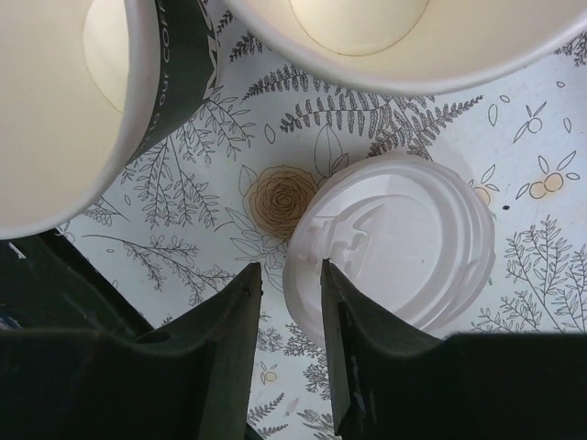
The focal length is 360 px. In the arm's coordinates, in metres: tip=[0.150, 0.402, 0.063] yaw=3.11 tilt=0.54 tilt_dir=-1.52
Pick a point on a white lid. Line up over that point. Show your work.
White lid: at (400, 224)
Where the gripper would land: (291, 262)
Gap right in the picture ≈ 0.050 m
Gap up in the picture ≈ 0.012 m
Picture right, in the arm's axes = (cos(yaw), sin(yaw)) = (cos(3.11), sin(3.11)) = (-1.000, 0.032)
Picture up, in the arm's axes = (-sin(yaw), cos(yaw)) = (-0.032, -1.000)
Move = gap right × picture right + gap up × picture up = 0.050 × (-1.000, 0.032) + 0.012 × (-0.032, -1.000) = (-0.050, -0.010) m
Target = tip + move = (0.150, 0.402) + (-0.050, -0.010) = (0.100, 0.392) m
Length of the move = √((-0.050)² + (-0.010)²) = 0.051 m
Already lined up (within 0.02 m)? 0.051 ≥ 0.02, so no
